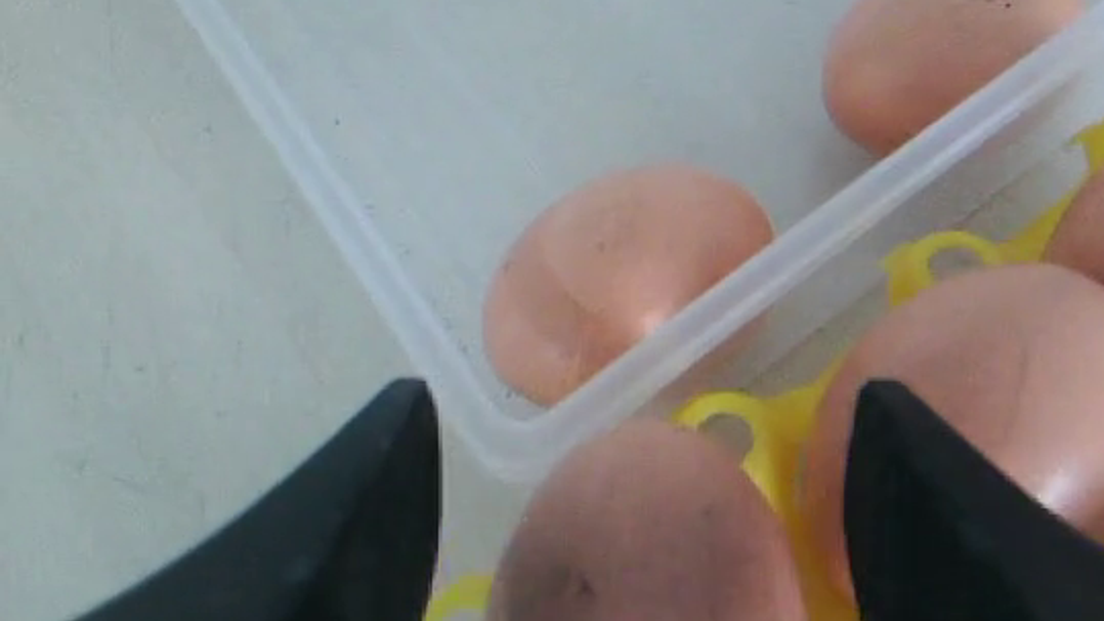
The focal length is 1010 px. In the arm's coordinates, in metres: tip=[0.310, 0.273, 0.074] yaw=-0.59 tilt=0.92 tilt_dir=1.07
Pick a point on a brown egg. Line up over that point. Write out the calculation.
Brown egg: at (648, 587)
Where the gripper would land: (657, 482)
Gap right in the image ~ -0.001 m
Gap up in the image ~ -0.014 m
Image right, in the arm's axes = (cos(yaw), sin(yaw)) = (cos(-0.59), sin(-0.59)) = (0.831, -0.556)
Image up, in the arm's axes = (-sin(yaw), cos(yaw)) = (0.556, 0.831)
Move = gap right * image right + gap up * image up = -0.001 * (0.831, -0.556) + (-0.014) * (0.556, 0.831) = (-0.009, -0.011) m
Target = tip + move = (0.310, 0.273) + (-0.009, -0.011) = (0.301, 0.262) m
Distance to move = sqrt((-0.009)**2 + (-0.011)**2) = 0.014 m
Lined up to begin with (within 0.02 m)? 0.014 < 0.02, so yes
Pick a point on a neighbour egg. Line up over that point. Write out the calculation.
Neighbour egg: at (635, 242)
Where the gripper would land: (657, 482)
Gap right in the image ~ -0.006 m
Gap up in the image ~ 0.049 m
Image right, in the arm's axes = (cos(yaw), sin(yaw)) = (cos(-0.59), sin(-0.59)) = (0.831, -0.556)
Image up, in the arm's axes = (-sin(yaw), cos(yaw)) = (0.556, 0.831)
Move = gap right * image right + gap up * image up = -0.006 * (0.831, -0.556) + 0.049 * (0.556, 0.831) = (0.022, 0.044) m
Target = tip + move = (0.310, 0.273) + (0.022, 0.044) = (0.332, 0.317) m
Distance to move = sqrt(0.022**2 + 0.044**2) = 0.049 m
Lined up to begin with (within 0.02 m)? 0.049 >= 0.02, so no
